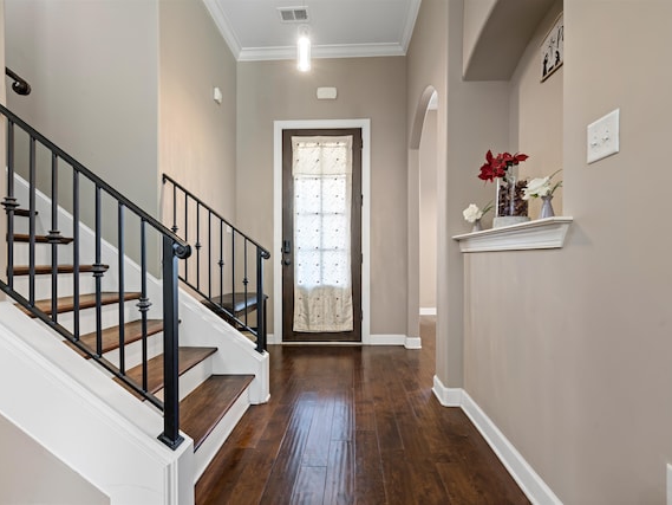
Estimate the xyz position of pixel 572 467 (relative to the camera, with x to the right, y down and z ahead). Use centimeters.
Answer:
(80, 73, 136)

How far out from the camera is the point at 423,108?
376 centimetres

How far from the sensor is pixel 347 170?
434 centimetres

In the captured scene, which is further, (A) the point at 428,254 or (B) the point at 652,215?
(A) the point at 428,254

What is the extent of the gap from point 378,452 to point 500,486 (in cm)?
56

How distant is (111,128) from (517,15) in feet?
8.16

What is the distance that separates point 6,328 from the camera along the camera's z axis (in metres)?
1.39

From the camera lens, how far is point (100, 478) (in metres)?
1.37

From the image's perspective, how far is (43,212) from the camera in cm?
245

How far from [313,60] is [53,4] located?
2.41m

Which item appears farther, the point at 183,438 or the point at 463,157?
the point at 463,157

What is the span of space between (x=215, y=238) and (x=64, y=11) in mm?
1900

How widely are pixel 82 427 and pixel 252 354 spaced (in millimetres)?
1294

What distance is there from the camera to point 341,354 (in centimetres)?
399

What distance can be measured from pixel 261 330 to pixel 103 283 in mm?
1031

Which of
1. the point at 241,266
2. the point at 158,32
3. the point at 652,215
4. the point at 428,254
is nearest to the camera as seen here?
the point at 652,215

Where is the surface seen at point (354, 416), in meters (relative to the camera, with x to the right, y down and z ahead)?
(0.11, 0.99, 2.42)

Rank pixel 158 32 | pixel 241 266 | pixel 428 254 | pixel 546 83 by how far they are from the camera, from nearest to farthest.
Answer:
pixel 546 83 < pixel 158 32 < pixel 241 266 < pixel 428 254

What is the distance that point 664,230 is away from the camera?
0.96m

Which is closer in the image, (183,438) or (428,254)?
(183,438)

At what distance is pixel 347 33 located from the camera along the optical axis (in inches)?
157

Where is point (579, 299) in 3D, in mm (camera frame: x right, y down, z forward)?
(806, 156, 1325)

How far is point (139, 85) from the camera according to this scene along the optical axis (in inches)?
101
